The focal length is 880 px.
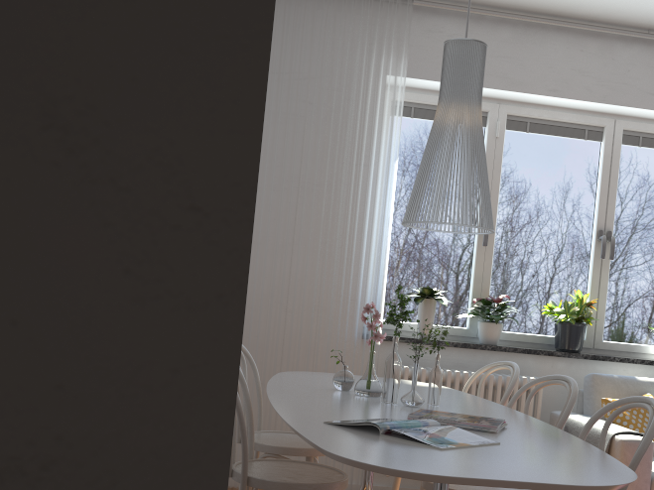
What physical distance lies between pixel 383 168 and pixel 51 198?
477 cm

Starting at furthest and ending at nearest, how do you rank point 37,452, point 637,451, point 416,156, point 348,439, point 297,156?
point 416,156 → point 297,156 → point 637,451 → point 348,439 → point 37,452

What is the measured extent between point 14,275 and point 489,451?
199cm

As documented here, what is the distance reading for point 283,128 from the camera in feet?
16.4

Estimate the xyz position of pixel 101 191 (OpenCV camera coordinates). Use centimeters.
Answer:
(-8, -2, 33)

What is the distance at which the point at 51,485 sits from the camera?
0.32 meters

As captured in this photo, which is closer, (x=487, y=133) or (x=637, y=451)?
(x=637, y=451)

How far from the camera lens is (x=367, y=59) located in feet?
16.7

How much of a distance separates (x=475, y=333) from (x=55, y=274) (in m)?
5.18

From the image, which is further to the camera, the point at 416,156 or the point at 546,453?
the point at 416,156

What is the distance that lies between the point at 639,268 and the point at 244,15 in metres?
5.60

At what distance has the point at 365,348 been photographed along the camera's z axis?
16.4 feet

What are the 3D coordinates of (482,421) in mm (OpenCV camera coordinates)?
(469, 530, 2613)

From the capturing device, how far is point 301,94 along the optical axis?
5040 mm

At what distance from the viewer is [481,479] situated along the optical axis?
1.81 metres

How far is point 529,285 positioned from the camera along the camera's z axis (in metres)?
5.47

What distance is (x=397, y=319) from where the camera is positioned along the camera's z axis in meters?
3.03

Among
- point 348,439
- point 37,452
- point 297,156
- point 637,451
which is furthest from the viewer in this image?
point 297,156

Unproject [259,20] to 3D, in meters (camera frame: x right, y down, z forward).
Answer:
(-0.03, -0.08, 0.34)

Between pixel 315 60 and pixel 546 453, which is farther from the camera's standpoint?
pixel 315 60

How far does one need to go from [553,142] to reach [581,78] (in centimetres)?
43

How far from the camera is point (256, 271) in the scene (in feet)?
16.3

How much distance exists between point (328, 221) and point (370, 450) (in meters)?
3.08
